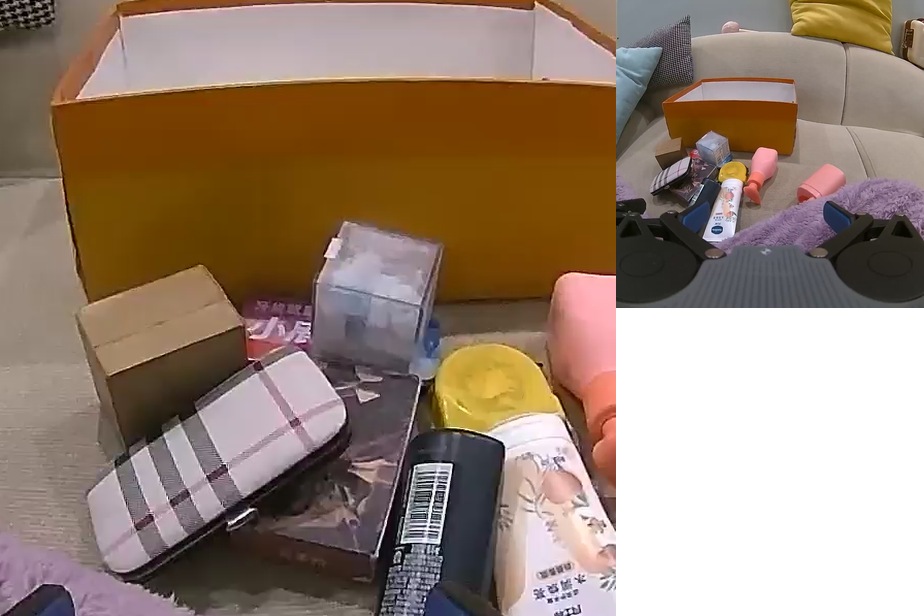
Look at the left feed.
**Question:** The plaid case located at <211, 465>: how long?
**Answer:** 10.4 cm.

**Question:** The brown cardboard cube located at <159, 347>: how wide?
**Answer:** 5.8 cm.

